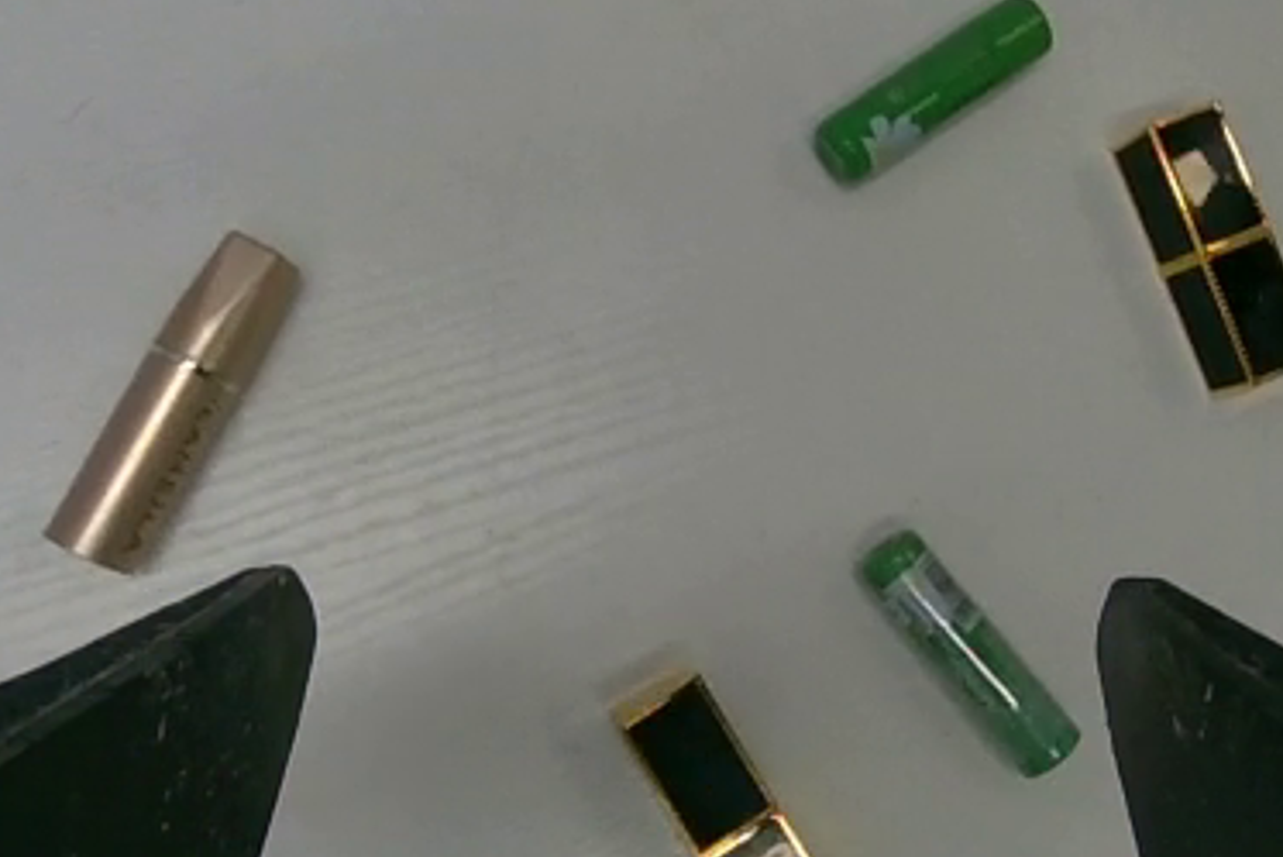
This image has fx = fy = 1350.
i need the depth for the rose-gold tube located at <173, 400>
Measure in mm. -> 295 mm
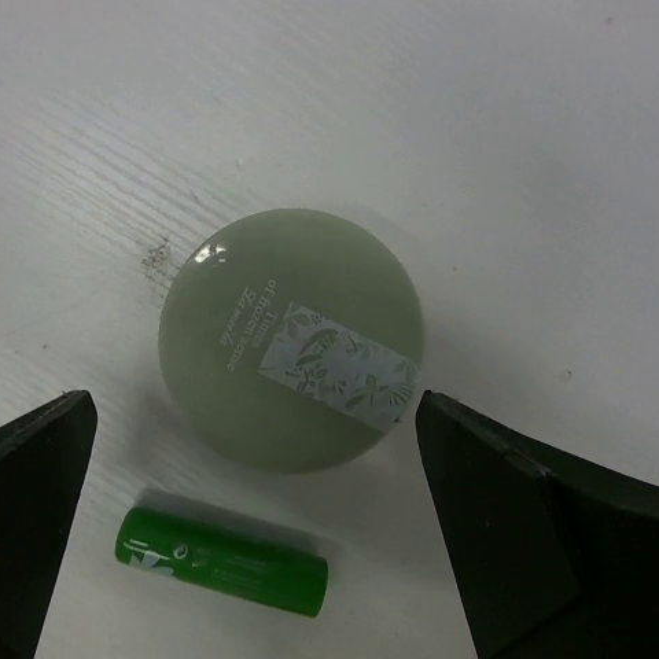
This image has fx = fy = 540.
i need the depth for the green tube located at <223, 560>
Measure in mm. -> 170 mm
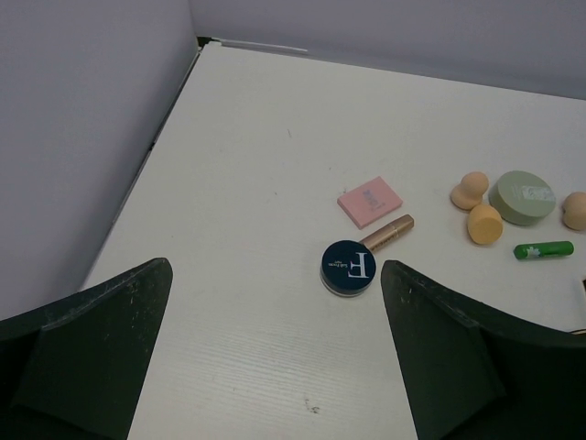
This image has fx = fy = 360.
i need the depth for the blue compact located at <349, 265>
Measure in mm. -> 413 mm
